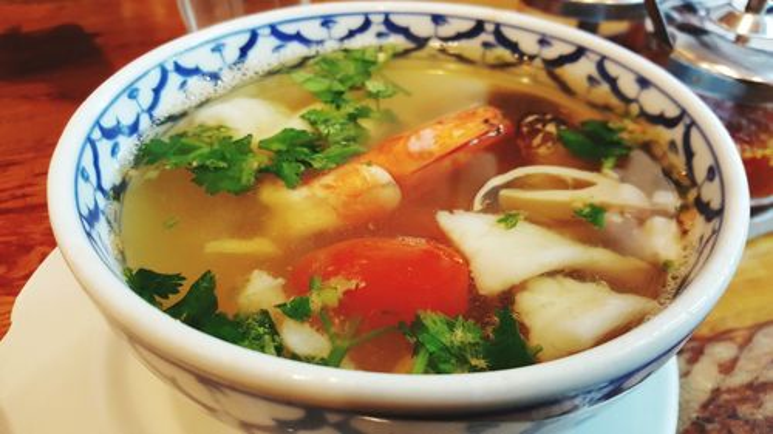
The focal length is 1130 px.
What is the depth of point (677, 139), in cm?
25.1
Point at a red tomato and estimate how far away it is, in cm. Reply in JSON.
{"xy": [390, 278], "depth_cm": 21.9}
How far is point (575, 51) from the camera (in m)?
0.28
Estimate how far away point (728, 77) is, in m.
0.32
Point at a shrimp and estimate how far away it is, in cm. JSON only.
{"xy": [379, 173], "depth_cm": 25.7}
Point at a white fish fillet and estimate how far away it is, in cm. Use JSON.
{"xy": [575, 314], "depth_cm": 21.8}
